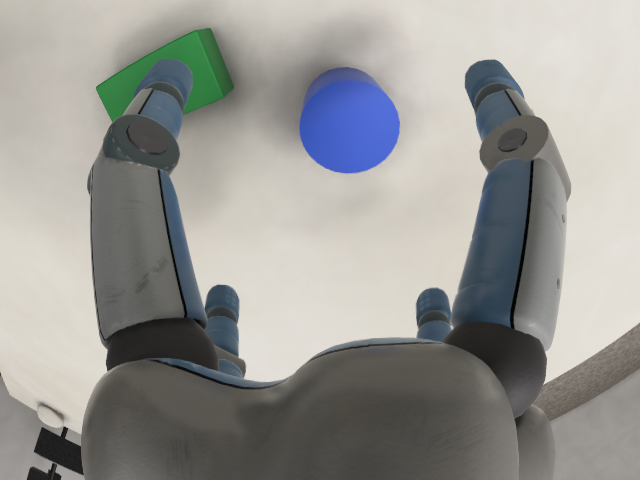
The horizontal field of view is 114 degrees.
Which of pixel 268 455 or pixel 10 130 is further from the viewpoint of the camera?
pixel 10 130

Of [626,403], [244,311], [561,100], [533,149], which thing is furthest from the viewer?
[626,403]

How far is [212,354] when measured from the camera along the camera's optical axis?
55mm

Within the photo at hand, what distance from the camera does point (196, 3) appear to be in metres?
0.168

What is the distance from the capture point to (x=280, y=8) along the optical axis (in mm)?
174

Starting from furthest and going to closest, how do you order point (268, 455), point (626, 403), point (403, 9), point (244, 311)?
point (626, 403) → point (244, 311) → point (403, 9) → point (268, 455)

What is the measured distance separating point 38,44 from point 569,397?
5019 millimetres

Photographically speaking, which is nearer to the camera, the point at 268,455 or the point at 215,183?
the point at 268,455

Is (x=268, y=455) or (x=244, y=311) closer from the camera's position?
(x=268, y=455)

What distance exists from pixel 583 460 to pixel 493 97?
5807 mm

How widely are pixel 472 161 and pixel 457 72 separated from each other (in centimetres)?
7.8

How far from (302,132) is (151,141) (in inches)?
4.82

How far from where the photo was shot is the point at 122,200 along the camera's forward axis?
0.058m

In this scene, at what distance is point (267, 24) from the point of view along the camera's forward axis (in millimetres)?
181

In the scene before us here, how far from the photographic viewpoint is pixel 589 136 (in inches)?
8.64

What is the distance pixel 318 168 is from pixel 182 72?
0.157 meters

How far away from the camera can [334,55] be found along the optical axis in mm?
196

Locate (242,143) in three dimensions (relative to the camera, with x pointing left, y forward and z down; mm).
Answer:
(60, 239, -75)

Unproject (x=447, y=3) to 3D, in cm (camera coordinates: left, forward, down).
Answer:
(-8.7, 16.7, -16.2)

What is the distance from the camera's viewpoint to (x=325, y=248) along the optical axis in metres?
0.307

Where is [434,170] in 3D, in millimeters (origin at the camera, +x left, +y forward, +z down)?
(-95, 253, -58)

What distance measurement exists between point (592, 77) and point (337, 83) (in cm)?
23.5

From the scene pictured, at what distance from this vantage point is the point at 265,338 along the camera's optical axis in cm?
40.6
